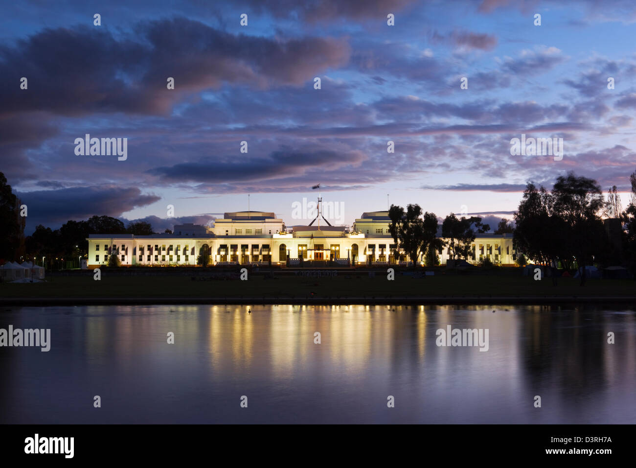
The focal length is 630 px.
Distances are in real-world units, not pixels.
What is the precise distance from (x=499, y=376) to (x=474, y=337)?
6.43 meters

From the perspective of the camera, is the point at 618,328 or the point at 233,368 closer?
the point at 233,368

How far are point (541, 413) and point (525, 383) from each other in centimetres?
257

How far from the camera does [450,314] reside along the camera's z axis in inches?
1164

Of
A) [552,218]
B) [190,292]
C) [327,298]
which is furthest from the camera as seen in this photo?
[552,218]

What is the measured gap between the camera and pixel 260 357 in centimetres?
1714

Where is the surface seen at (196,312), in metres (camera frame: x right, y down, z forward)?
(-5.88, 3.82, 30.83)

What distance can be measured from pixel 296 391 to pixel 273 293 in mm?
29539

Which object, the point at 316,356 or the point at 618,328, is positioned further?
the point at 618,328

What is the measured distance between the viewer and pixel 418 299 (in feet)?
120

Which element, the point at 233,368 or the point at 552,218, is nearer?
the point at 233,368

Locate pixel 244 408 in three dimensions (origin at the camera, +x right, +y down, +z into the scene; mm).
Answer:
(-1335, 3163, 11508)

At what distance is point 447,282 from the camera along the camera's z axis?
6381 cm

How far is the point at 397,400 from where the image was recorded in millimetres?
12086

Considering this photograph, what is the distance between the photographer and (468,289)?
4991cm

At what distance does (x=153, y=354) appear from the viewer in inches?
695

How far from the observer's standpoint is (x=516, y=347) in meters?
18.8

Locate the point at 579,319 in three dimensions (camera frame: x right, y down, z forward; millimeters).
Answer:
(11115, 3629, 26969)

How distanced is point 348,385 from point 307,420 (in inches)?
113

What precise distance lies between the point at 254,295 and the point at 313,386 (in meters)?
28.0

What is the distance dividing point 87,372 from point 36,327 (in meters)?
10.1

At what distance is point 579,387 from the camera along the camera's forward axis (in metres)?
13.2
